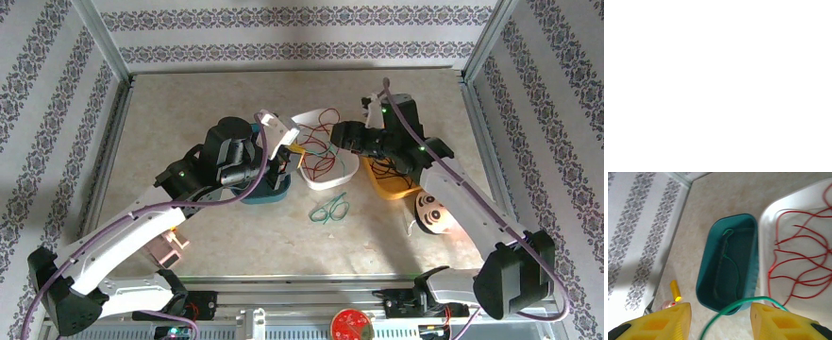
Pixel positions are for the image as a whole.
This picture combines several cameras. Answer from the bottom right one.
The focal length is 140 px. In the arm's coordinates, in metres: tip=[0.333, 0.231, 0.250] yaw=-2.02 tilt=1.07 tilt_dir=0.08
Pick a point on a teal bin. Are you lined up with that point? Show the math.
Teal bin: pixel (706, 273)
Going straight down, the gripper lands at: (806, 313)
Error right in the image: about -0.227 m
Error up in the image: about 0.114 m
Image right, in the arm's axes = (cos(yaw), sin(yaw)) = (cos(-2.02), sin(-2.02)) = (-0.434, -0.901)
Image up, in the arm's axes = (-sin(yaw), cos(yaw)) = (0.901, -0.434)
Move = error right * image right + error up * image up = -0.227 * (-0.434, -0.901) + 0.114 * (0.901, -0.434) = (0.201, 0.155) m
Target = tip + move = (0.333, 0.231) + (0.201, 0.155) = (0.534, 0.386) m
Length of the move = sqrt(0.201^2 + 0.155^2) = 0.254 m
Lined up (within 0.02 m)? 0.254 >= 0.02, so no
